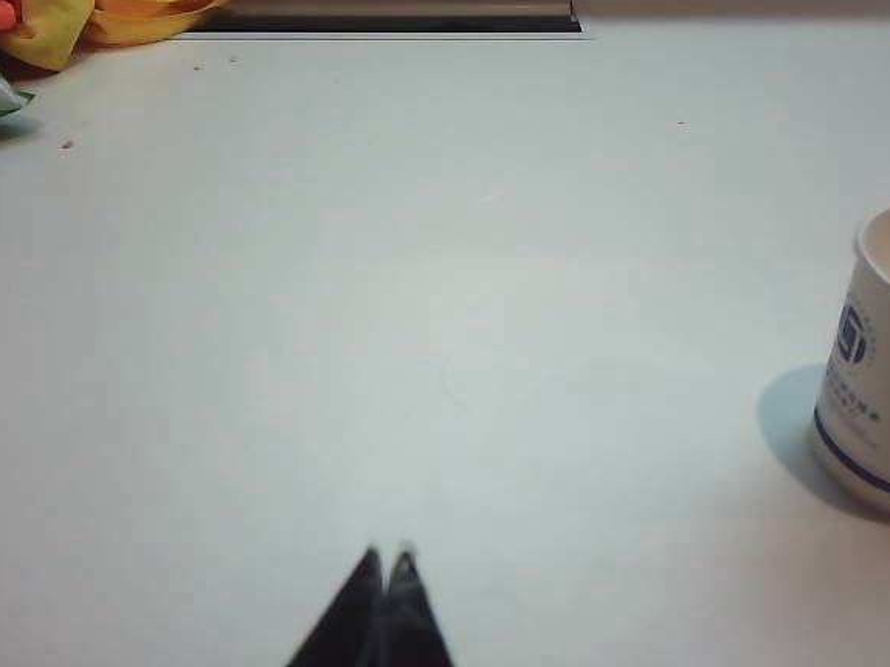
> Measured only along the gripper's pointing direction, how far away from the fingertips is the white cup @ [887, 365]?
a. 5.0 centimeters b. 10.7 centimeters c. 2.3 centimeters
b. 10.7 centimeters
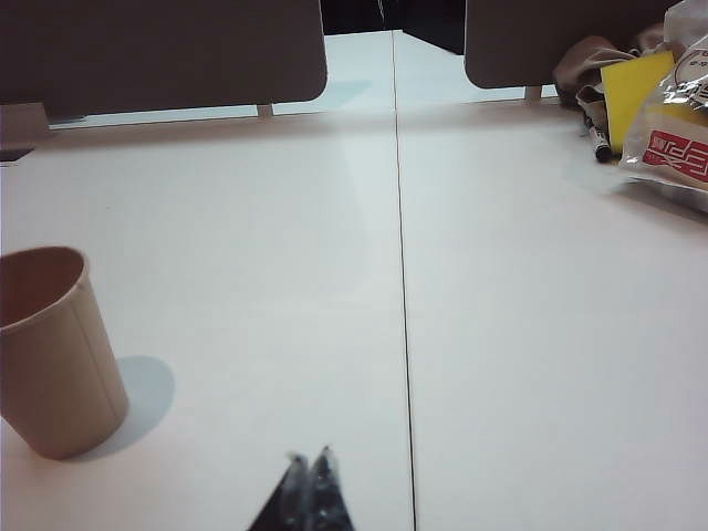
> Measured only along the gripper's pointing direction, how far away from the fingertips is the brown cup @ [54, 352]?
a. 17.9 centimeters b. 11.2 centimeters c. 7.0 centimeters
b. 11.2 centimeters
